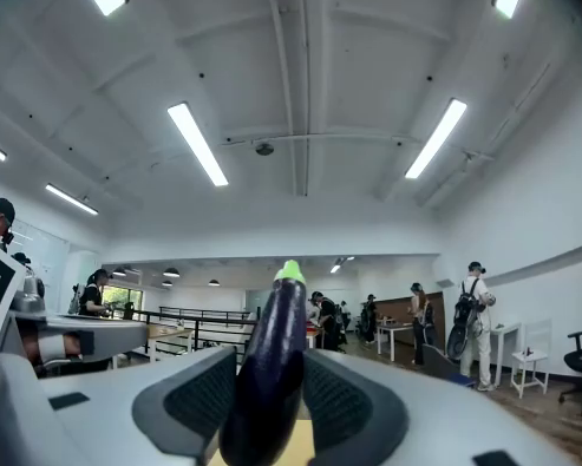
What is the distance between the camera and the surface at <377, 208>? Roughly 3601 mm
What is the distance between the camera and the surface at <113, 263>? Roughly 3276 mm
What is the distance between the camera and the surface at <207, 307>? Roughly 5232 mm
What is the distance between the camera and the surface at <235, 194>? Roughly 3787 mm
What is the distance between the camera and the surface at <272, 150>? Roughly 1919 mm
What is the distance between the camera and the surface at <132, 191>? Roughly 3355 mm
